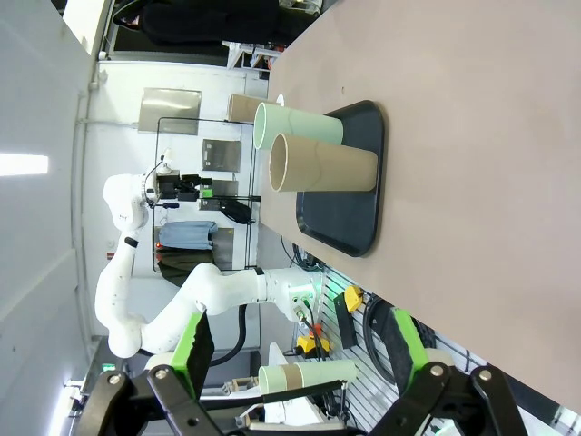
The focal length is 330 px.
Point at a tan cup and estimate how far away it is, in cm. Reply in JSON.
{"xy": [305, 163], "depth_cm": 44.0}
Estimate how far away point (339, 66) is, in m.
0.625
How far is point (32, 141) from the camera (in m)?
2.257
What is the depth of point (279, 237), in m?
3.556
